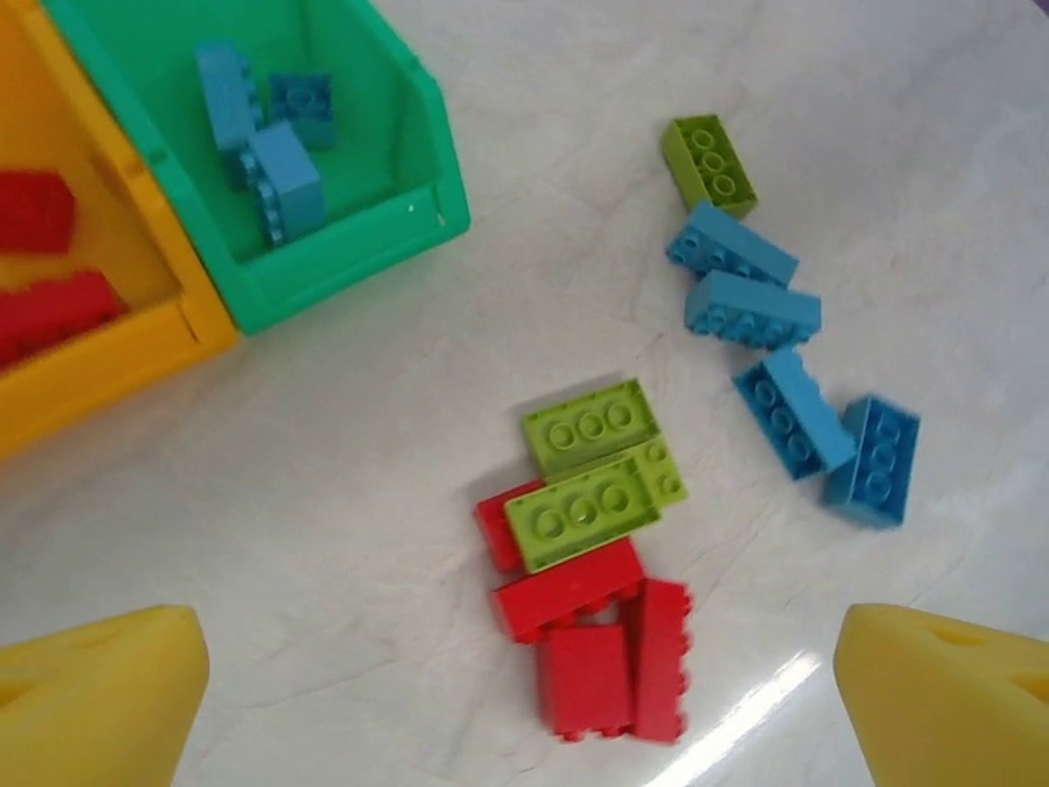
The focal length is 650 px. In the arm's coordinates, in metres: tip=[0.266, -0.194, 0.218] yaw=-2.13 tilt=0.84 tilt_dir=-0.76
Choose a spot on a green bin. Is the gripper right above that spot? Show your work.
Green bin: pixel (289, 33)
Spot straight below the gripper: (418, 641)
Error right in the image ≈ -0.086 m
Error up in the image ≈ 0.312 m
Image right, in the arm's axes = (cos(yaw), sin(yaw)) = (cos(-2.13), sin(-2.13)) = (-0.531, -0.848)
Image up, in the arm's axes = (-sin(yaw), cos(yaw)) = (0.848, -0.531)
Move = error right × image right + error up × image up = -0.086 × (-0.531, -0.848) + 0.312 × (0.848, -0.531) = (0.310, -0.093) m
Goal = tip + move = (0.266, -0.194) + (0.310, -0.093) = (0.576, -0.287) m
Distance to move = √(0.310² + (-0.093)²) = 0.324 m
Lined up (within 0.02 m)? 0.324 ≥ 0.02, so no
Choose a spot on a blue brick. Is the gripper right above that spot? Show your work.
Blue brick: pixel (807, 435)
Spot straight below the gripper: (418, 641)
Error right in the image ≈ 0.182 m
Error up in the image ≈ 0.092 m
Image right, in the arm's axes = (cos(yaw), sin(yaw)) = (cos(-2.13), sin(-2.13)) = (-0.531, -0.848)
Image up, in the arm's axes = (-sin(yaw), cos(yaw)) = (0.848, -0.531)
Move = error right × image right + error up × image up = 0.182 × (-0.531, -0.848) + 0.092 × (0.848, -0.531) = (-0.019, -0.203) m
Goal = tip + move = (0.266, -0.194) + (-0.019, -0.203) = (0.247, -0.397) m
Distance to move = √((-0.019)² + (-0.203)²) = 0.204 m
Lined up (within 0.02 m)? 0.204 ≥ 0.02, so no
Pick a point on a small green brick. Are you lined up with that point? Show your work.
Small green brick: pixel (700, 156)
Spot straight below the gripper: (418, 641)
Error right in the image ≈ 0.151 m
Error up in the image ≈ 0.264 m
Image right, in the arm's axes = (cos(yaw), sin(yaw)) = (cos(-2.13), sin(-2.13)) = (-0.531, -0.848)
Image up, in the arm's axes = (-sin(yaw), cos(yaw)) = (0.848, -0.531)
Move = error right × image right + error up × image up = 0.151 × (-0.531, -0.848) + 0.264 × (0.848, -0.531) = (0.144, -0.268) m
Goal = tip + move = (0.266, -0.194) + (0.144, -0.268) = (0.410, -0.462) m
Distance to move = √(0.144² + (-0.268)²) = 0.304 m
Lined up (within 0.02 m)? 0.304 ≥ 0.02, so no
